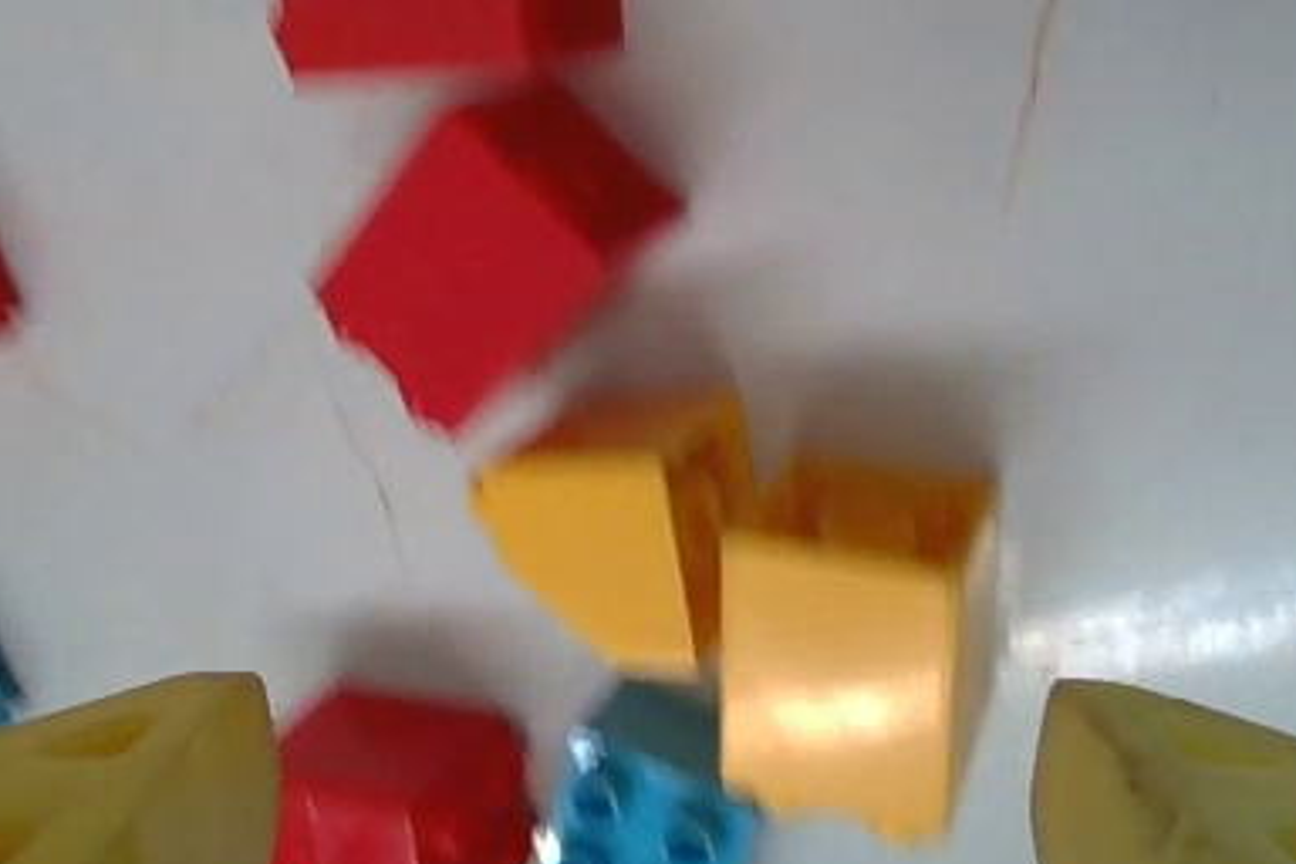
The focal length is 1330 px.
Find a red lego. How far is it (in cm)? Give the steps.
Location: (514, 217)
Edges: (375, 359), (599, 126)
Apparent size = √((599 − 375)² + (359 − 126)²) = 323 px
True size ≈ 4.7 cm
Depth = focal length × true size / apparent size = 1330 × 4.7 / 323 = 19.4 cm
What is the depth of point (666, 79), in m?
0.197
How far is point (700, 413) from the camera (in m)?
0.195
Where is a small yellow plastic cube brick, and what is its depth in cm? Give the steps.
Location: (858, 585)
Edges: (848, 816), (866, 465)
Apparent size = √((866 − 848)² + (816 − 465)²) = 351 px
True size ≈ 4.8 cm
Depth = focal length × true size / apparent size = 1330 × 4.8 / 351 = 18.2 cm
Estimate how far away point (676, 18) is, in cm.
19.4
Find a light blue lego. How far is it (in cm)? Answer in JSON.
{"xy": [656, 842], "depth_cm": 20.4}
